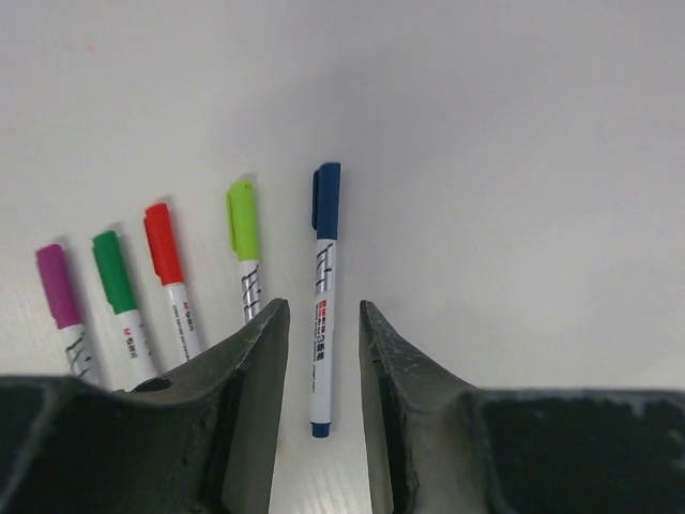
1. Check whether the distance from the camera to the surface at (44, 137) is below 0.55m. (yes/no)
Yes
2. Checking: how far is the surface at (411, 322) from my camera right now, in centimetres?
I'd say 22.4cm.
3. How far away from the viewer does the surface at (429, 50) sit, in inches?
The depth is 9.6in.
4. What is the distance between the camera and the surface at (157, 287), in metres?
Roughly 0.216m from the viewpoint.
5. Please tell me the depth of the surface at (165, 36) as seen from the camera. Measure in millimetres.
About 234mm from the camera.
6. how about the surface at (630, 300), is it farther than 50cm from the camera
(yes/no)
No
